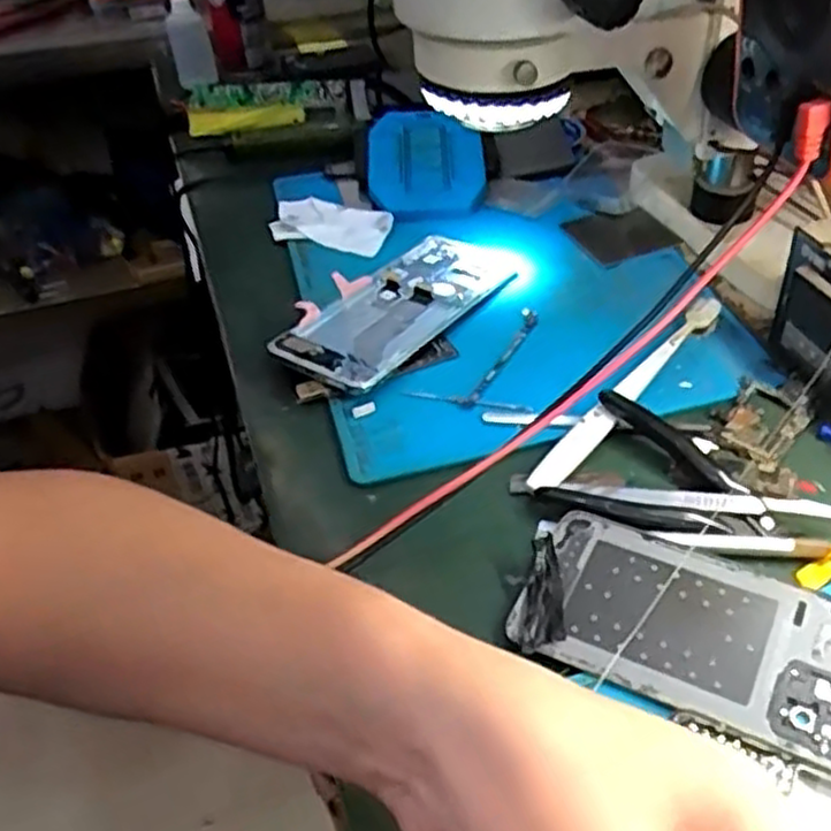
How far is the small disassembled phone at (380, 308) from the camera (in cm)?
52.4
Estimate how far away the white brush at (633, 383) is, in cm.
46.0
